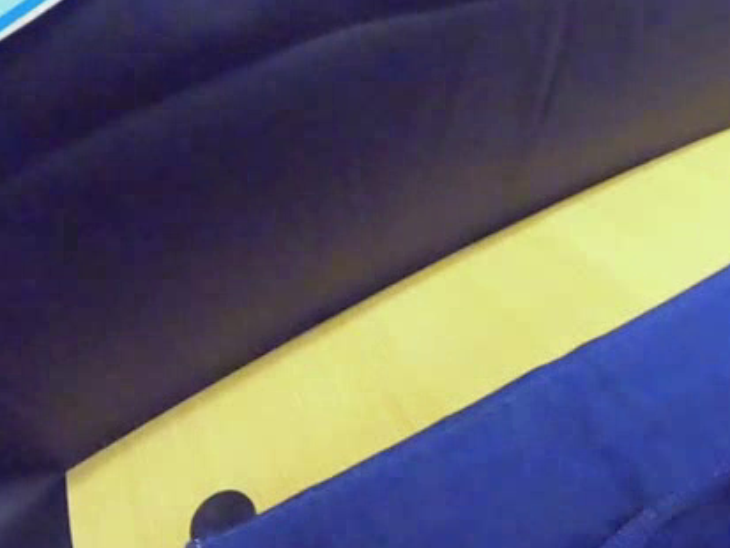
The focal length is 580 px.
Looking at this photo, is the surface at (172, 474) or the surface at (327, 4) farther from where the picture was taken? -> surface at (172, 474)
